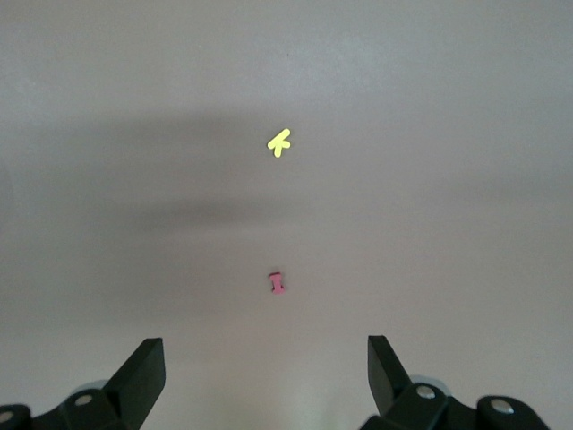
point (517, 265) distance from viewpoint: 53.2 cm
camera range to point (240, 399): 58.1 cm
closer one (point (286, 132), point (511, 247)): Point (286, 132)
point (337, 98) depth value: 42.9 cm
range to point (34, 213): 44.9 cm
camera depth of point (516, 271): 53.5 cm
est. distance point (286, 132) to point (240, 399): 44.5 cm
